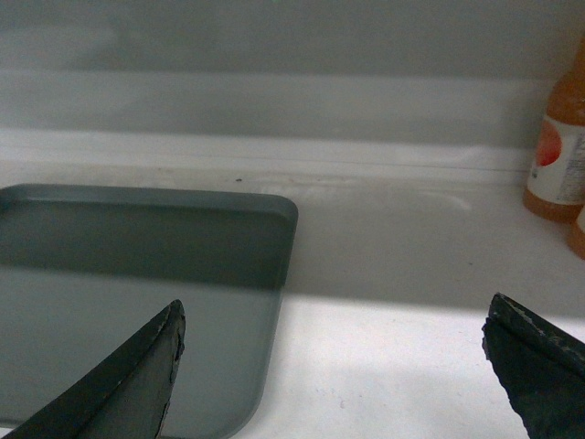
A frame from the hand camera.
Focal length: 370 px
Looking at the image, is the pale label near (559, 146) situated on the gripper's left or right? right
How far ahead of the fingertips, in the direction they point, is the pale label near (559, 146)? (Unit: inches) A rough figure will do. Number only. 10
